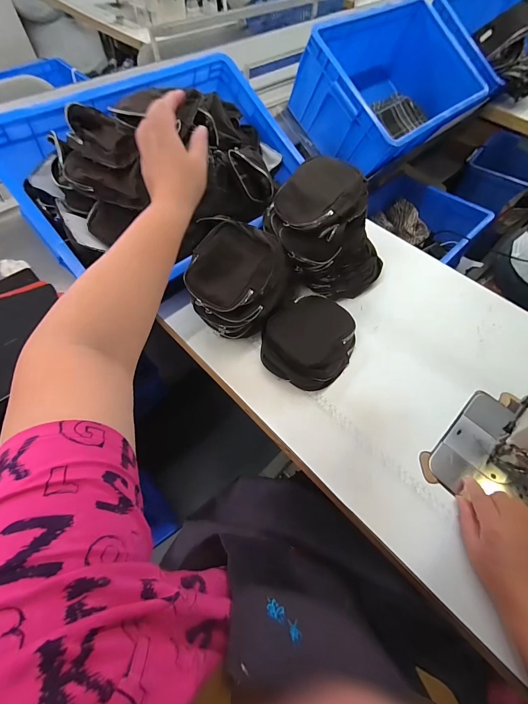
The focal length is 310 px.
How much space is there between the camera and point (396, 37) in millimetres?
989

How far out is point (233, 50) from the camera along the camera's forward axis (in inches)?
49.70

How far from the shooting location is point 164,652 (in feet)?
0.538

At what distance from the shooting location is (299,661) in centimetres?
24.0

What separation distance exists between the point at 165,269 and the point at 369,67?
122.3 centimetres

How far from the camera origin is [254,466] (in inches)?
43.49

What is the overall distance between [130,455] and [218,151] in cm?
56.5

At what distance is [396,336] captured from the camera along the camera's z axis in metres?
0.579

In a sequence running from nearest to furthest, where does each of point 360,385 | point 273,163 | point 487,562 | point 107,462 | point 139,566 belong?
point 139,566 → point 107,462 → point 487,562 → point 360,385 → point 273,163

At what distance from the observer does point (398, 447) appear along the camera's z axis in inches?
18.40

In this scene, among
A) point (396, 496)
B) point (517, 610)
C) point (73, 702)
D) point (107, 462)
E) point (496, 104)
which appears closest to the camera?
point (73, 702)

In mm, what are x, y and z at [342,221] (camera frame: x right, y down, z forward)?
(125, -208, 494)

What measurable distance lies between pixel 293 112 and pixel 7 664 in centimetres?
118.1

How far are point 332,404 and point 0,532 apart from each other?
0.420 meters

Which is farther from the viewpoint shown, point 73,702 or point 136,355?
point 136,355

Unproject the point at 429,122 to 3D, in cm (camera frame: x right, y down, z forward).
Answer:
(45.1, -62.6, 84.5)

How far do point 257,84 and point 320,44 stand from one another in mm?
281

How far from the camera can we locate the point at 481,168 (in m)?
1.476

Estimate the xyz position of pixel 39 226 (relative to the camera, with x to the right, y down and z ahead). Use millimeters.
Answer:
(-355, -198, 491)

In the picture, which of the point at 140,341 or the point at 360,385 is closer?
the point at 140,341

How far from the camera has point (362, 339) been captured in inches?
22.13

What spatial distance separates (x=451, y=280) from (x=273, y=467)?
79.0cm

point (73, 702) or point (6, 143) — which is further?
point (6, 143)
